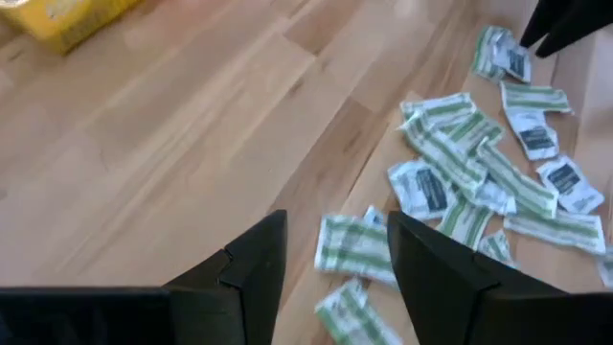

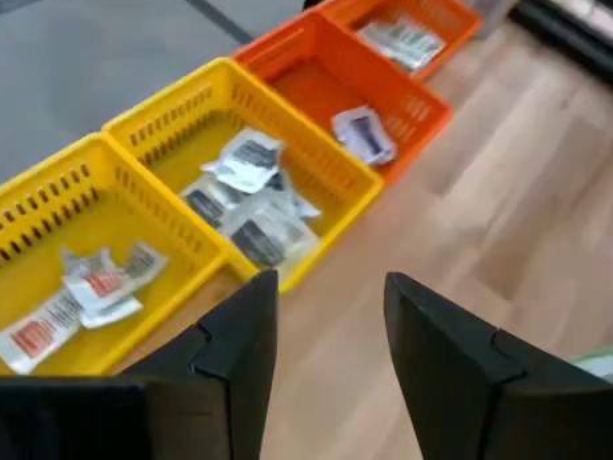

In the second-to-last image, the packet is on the right.
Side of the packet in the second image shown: left.
